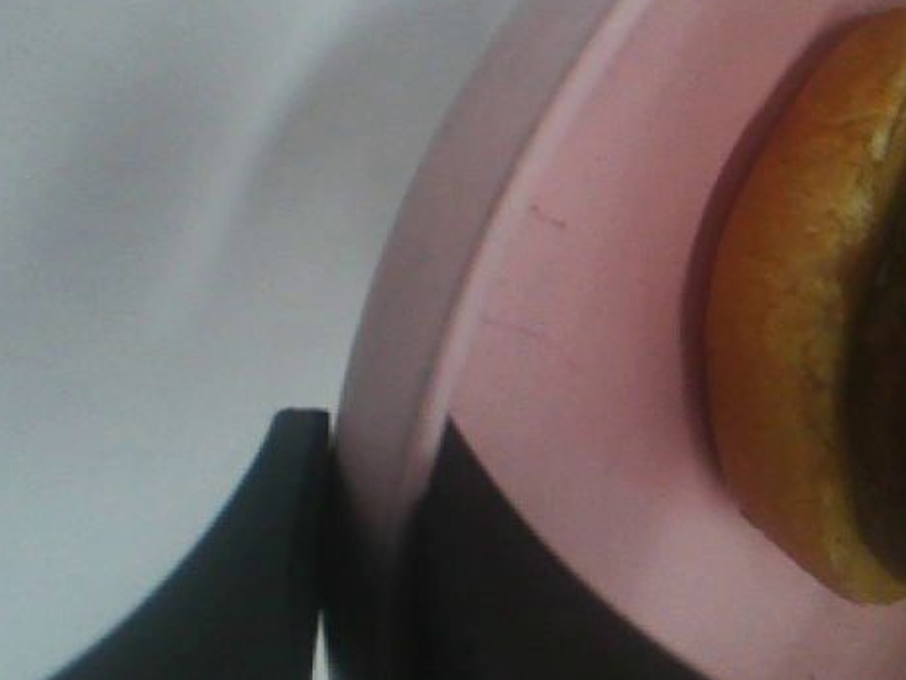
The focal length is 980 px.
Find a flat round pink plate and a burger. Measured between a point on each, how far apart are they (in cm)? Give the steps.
Flat round pink plate: pixel (592, 283), depth ≈ 13.6 cm
Burger: pixel (848, 323), depth ≈ 13.6 cm
Gap across the image ≈ 3.5 cm
Depth gap = 13.6 - 13.6 = 0.0 cm
Straight-line distance = √(gap across the image² + depth gap²) = √(3.5² + 0.0²) = 3.5 cm
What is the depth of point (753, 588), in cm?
16.1
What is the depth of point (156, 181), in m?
0.22
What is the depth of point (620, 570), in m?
0.15
